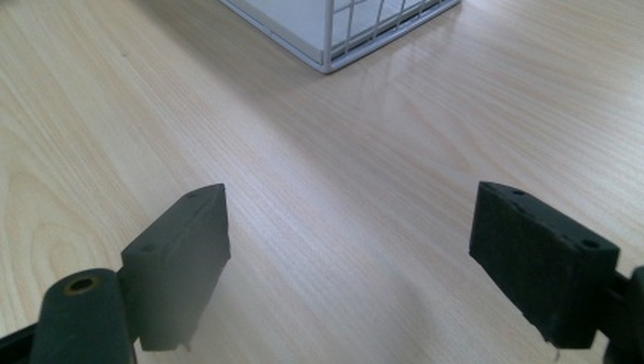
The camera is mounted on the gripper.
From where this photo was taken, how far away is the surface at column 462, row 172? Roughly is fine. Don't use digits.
Seventeen centimetres

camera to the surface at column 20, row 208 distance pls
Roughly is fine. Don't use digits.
Fifteen centimetres

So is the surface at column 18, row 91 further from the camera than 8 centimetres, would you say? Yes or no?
Yes

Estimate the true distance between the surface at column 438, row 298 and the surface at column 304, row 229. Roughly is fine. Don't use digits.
Six centimetres

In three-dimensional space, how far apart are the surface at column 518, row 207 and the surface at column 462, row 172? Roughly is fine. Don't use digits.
Nine centimetres

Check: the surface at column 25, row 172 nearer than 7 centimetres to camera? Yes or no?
No

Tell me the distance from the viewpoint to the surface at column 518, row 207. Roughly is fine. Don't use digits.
Eight centimetres

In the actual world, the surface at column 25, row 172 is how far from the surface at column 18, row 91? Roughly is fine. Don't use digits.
Seven centimetres

